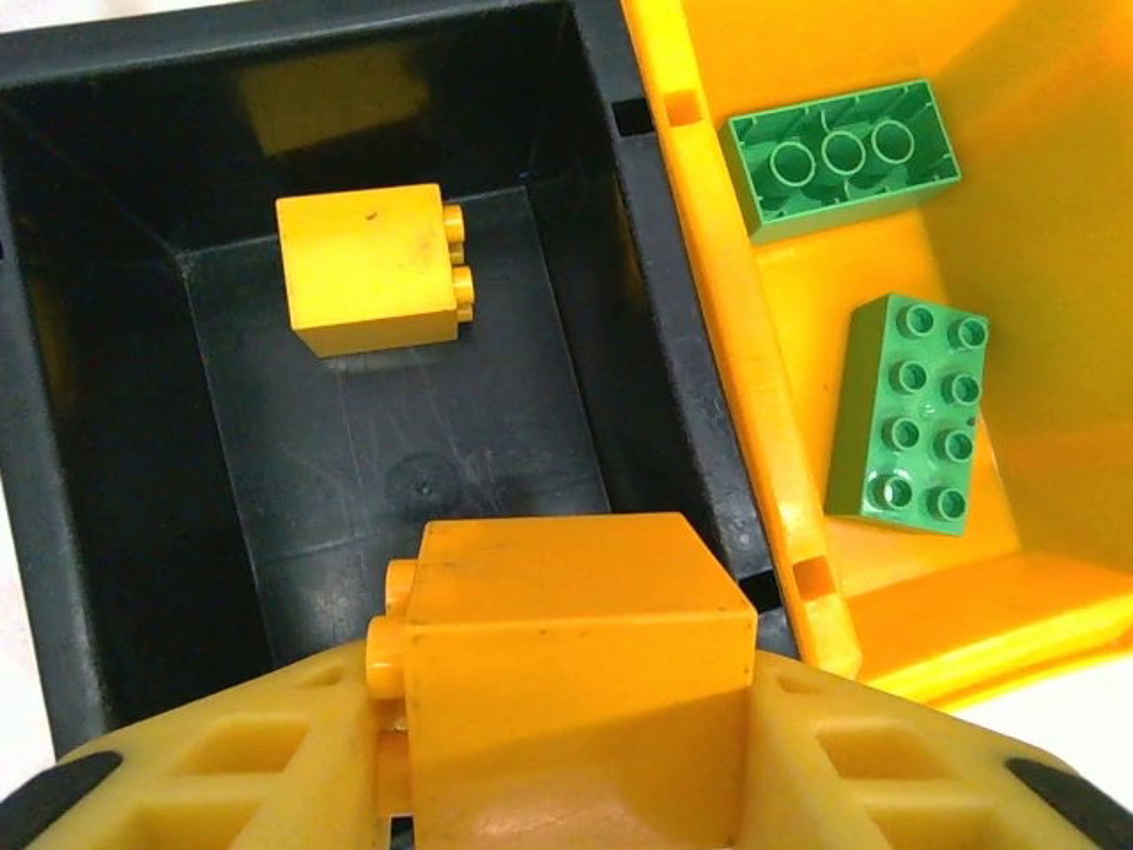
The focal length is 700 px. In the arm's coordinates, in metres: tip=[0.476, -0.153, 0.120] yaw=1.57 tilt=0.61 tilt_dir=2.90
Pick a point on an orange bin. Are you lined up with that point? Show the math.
Orange bin: at (1045, 355)
Going straight down, the gripper lands at: (560, 685)
Error right in the image ≈ 0.145 m
Error up in the image ≈ 0.068 m
Image right, in the arm's axes = (cos(yaw), sin(yaw)) = (cos(1.57), sin(1.57)) = (0.001, 1.000)
Image up, in the arm's axes = (-sin(yaw), cos(yaw)) = (-1.000, 0.001)
Move = error right * image right + error up * image up = 0.145 * (0.001, 1.000) + 0.068 * (-1.000, 0.001) = (-0.068, 0.145) m
New position = tip + move = (0.476, -0.153) + (-0.068, 0.145) = (0.408, -0.008) m
Length of the move = sqrt((-0.068)^2 + 0.145^2) = 0.160 m
Lined up (within 0.02 m)? 0.160 >= 0.02, so no
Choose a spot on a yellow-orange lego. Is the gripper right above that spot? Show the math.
Yellow-orange lego: at (558, 611)
Going straight down, the gripper lands at: (560, 685)
Error right in the image ≈ -0.004 m
Error up in the image ≈ 0.012 m
Image right, in the arm's axes = (cos(yaw), sin(yaw)) = (cos(1.57), sin(1.57)) = (0.001, 1.000)
Image up, in the arm's axes = (-sin(yaw), cos(yaw)) = (-1.000, 0.001)
Move = error right * image right + error up * image up = -0.004 * (0.001, 1.000) + 0.012 * (-1.000, 0.001) = (-0.012, -0.004) m
New position = tip + move = (0.476, -0.153) + (-0.012, -0.004) = (0.464, -0.157) m
Length of the move = sqrt((-0.012)^2 + (-0.004)^2) = 0.013 m
Lined up (within 0.02 m)? 0.013 < 0.02, so yes
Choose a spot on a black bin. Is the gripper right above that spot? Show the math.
Black bin: at (107, 443)
Going straight down, the gripper lands at: (560, 685)
Error right in the image ≈ -0.077 m
Error up in the image ≈ 0.036 m
Image right, in the arm's axes = (cos(yaw), sin(yaw)) = (cos(1.57), sin(1.57)) = (0.001, 1.000)
Image up, in the arm's axes = (-sin(yaw), cos(yaw)) = (-1.000, 0.001)
Move = error right * image right + error up * image up = -0.077 * (0.001, 1.000) + 0.036 * (-1.000, 0.001) = (-0.036, -0.077) m
New position = tip + move = (0.476, -0.153) + (-0.036, -0.077) = (0.440, -0.230) m
Length of the move = sqrt((-0.036)^2 + (-0.077)^2) = 0.085 m
Lined up (within 0.02 m)? 0.085 >= 0.02, so no
